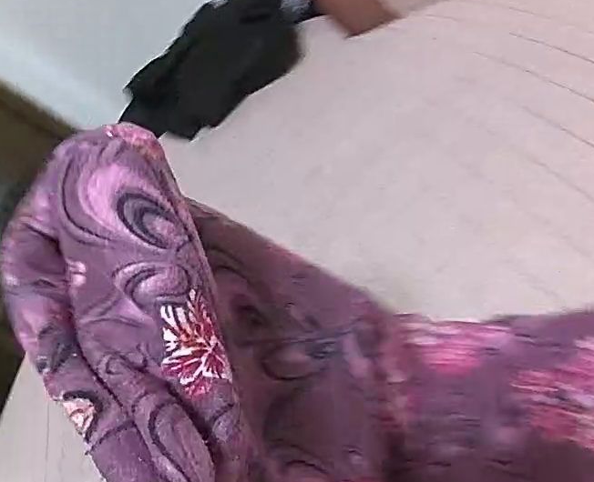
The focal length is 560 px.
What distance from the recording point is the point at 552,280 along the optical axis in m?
0.301

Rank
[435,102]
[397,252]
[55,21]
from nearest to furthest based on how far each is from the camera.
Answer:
[397,252] → [435,102] → [55,21]

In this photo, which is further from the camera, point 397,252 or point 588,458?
point 397,252

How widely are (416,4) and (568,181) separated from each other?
35.6 centimetres

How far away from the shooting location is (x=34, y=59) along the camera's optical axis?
4.008 feet

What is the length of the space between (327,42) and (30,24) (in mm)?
814

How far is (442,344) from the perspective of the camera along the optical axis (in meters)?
0.286

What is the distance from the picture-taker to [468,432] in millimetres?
248

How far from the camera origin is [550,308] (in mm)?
291

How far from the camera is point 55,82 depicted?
1271mm

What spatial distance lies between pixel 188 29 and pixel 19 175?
716 mm

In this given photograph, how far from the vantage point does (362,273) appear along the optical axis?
16.16 inches

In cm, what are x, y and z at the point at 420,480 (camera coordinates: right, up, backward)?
(6.2, -10.9, -24.5)

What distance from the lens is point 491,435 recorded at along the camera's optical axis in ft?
0.788

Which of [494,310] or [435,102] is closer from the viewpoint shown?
[494,310]

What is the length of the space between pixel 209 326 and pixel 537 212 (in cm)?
28.2

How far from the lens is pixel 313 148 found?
558mm

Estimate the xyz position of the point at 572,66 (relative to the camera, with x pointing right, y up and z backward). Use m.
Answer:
(0.217, 0.145, -0.386)

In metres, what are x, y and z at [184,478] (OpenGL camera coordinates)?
(-0.020, -0.044, -0.097)

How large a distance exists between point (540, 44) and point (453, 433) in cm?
34.3

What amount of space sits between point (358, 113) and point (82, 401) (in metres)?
0.478

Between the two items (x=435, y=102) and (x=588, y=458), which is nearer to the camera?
(x=588, y=458)

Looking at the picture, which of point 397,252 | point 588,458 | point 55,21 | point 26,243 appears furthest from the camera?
point 55,21
